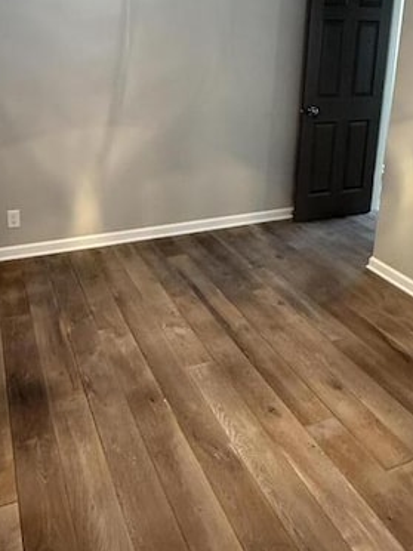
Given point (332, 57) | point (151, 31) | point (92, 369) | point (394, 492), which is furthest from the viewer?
point (332, 57)

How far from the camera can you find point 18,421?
2.13 metres

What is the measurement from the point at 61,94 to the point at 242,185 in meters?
1.58

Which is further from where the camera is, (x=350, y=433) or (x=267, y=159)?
(x=267, y=159)

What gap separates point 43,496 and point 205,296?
1.41 metres

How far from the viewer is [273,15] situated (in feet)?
10.8

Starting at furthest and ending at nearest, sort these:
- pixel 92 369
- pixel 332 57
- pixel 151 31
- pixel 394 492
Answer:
1. pixel 332 57
2. pixel 151 31
3. pixel 92 369
4. pixel 394 492

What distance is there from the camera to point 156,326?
2.73m

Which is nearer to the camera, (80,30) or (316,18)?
(80,30)

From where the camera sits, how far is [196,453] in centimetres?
205

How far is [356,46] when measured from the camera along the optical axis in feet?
11.7

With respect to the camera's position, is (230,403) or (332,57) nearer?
(230,403)

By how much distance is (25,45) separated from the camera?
107 inches

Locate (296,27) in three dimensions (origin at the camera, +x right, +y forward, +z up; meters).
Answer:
(0.70, 3.41, 1.90)

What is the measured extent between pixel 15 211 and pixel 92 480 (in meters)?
1.88

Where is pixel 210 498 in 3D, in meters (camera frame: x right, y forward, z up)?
(0.01, 1.89, -0.69)

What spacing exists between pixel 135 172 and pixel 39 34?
113 cm

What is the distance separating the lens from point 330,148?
391 cm

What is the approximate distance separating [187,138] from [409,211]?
1553 millimetres

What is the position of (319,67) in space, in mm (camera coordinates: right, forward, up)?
(870, 3521, 1611)

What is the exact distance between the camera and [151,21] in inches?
115

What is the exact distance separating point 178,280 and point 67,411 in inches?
46.0

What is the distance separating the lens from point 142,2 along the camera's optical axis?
9.35 ft
